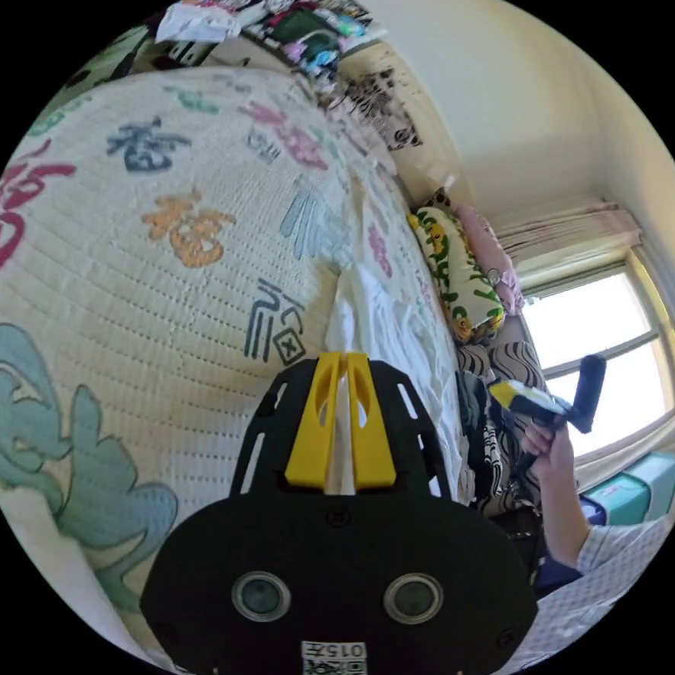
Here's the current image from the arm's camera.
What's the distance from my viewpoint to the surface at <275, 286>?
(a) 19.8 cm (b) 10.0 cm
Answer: (a)
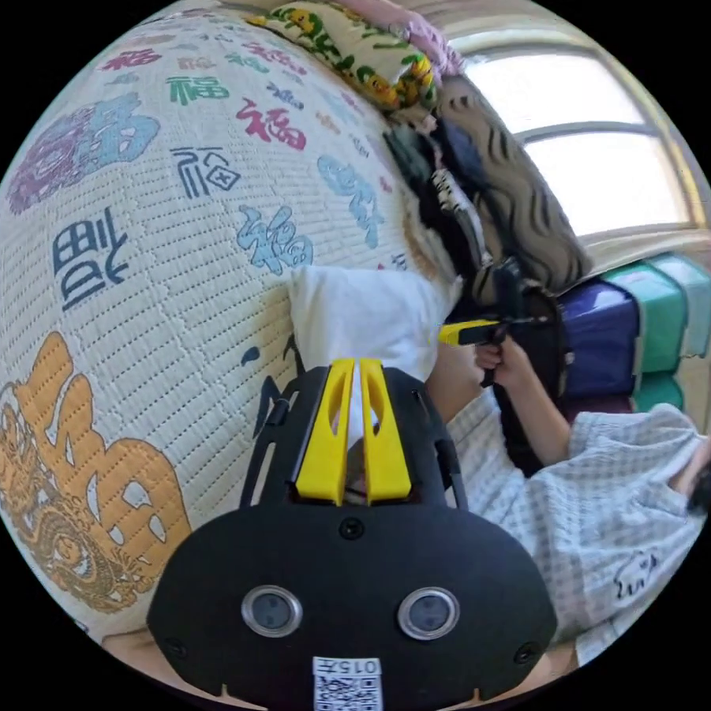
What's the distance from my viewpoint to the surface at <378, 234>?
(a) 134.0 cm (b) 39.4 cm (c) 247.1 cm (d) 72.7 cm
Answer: (b)
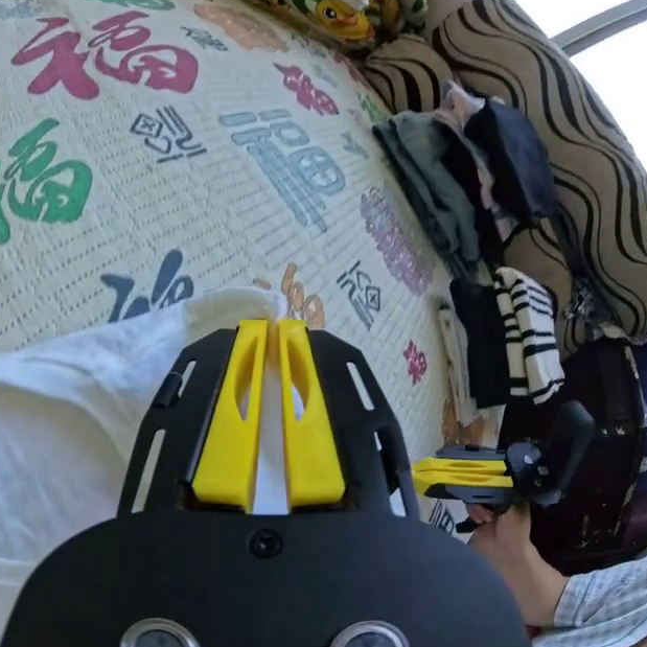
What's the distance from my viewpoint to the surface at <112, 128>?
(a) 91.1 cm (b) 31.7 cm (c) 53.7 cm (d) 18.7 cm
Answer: (d)
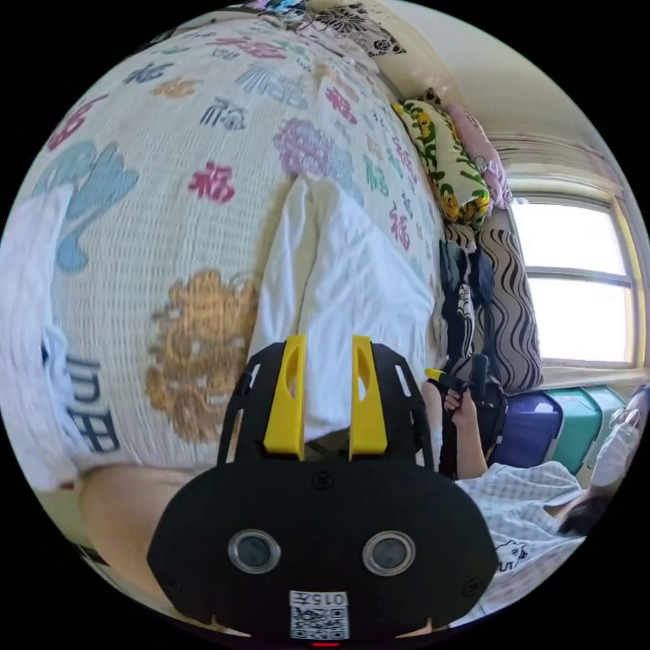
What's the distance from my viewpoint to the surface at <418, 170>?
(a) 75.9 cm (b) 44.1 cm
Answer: (a)
